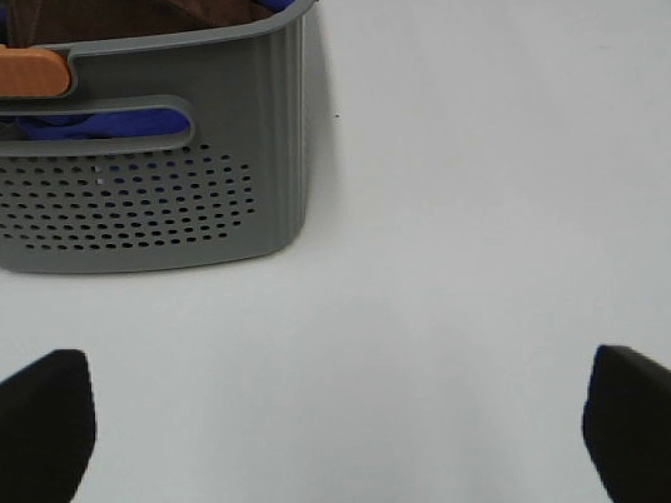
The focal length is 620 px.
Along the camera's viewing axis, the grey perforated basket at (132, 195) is 36.9 cm out.
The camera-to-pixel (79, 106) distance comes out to 30.8 cm.
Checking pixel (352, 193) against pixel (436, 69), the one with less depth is pixel (352, 193).
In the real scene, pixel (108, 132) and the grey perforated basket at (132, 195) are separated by 4.3 cm, point to point.
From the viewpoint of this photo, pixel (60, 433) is 10.8 cm away.
